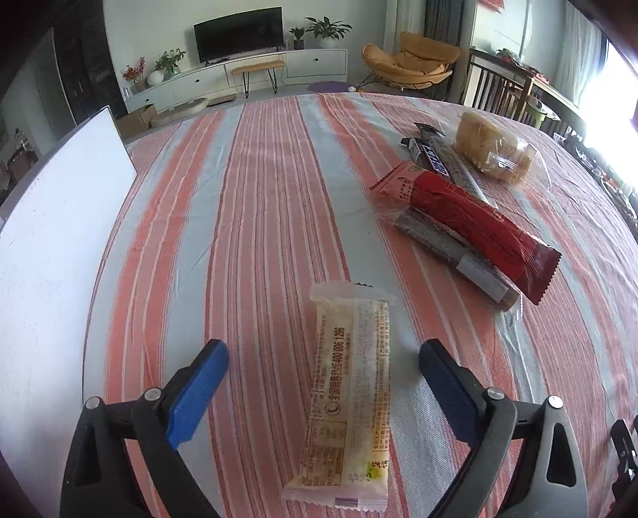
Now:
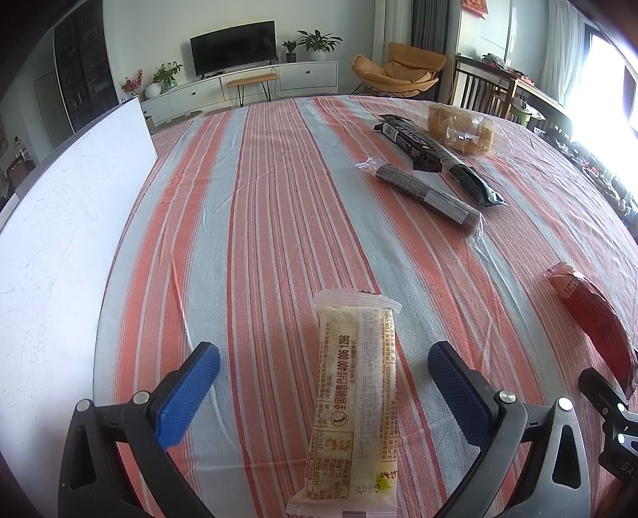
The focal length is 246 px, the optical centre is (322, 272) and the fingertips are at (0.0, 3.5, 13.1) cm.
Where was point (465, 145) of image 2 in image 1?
[500, 172]
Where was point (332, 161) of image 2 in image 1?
[338, 195]
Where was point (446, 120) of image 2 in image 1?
[488, 142]
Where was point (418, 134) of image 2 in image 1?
[444, 153]
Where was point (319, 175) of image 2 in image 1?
[320, 220]
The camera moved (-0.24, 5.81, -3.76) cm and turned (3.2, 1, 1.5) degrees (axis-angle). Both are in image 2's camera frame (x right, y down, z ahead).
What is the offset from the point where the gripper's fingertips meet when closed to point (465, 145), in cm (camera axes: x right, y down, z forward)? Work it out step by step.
Same point in image 1: (500, 172)
Lens distortion: too large to triangulate
Estimated depth ≈ 22.4 cm
Right of the camera ≈ 16.9 cm
Down from the camera ≈ -15.0 cm
From the fingertips = (right, down, depth) - fingertips = (16.9, -15.0, 22.4) - (0.0, 3.5, 13.1) = (16.9, -18.5, 9.3) cm
Between the fingers? no
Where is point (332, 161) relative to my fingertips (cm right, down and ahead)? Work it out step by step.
Same point in image 1: (338, 195)
Lens distortion: too large to triangulate
Estimated depth ≈ 21.2 cm
Right of the camera ≈ 1.0 cm
Down from the camera ≈ -10.4 cm
From the fingertips = (right, down, depth) - fingertips = (1.0, -10.4, 21.2) - (0.0, 3.5, 13.1) = (1.0, -13.9, 8.1) cm
Between the fingers? no
